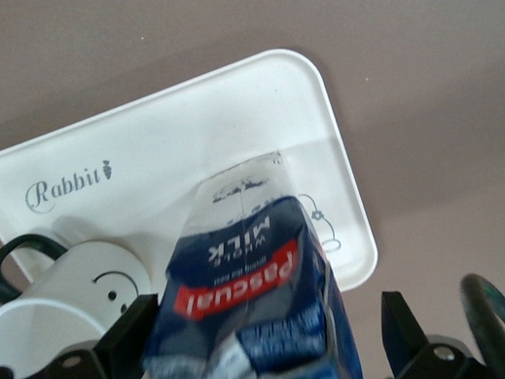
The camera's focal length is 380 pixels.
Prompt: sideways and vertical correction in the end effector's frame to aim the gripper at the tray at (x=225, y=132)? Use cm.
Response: 4.4cm to the left / 6.7cm up

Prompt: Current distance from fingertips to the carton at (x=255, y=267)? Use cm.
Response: approximately 3.2cm

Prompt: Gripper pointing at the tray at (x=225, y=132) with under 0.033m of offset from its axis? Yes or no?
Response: no

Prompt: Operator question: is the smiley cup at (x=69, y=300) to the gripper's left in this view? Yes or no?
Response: yes

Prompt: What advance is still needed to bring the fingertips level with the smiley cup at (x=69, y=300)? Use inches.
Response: approximately 3.6in

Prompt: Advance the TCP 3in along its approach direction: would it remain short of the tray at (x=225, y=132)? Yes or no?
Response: yes

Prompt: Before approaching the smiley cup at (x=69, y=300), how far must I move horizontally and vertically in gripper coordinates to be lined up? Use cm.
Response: 14.5cm to the left / 4.8cm down

